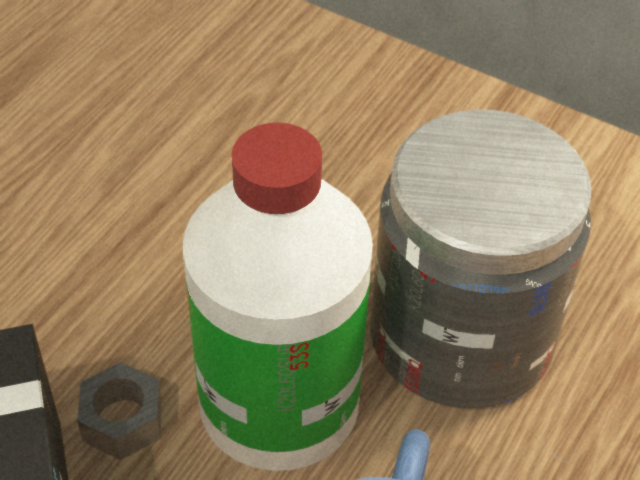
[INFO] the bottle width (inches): 2.6
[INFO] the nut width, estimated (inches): 1.3
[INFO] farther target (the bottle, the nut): nut
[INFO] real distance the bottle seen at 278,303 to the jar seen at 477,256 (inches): 3.0
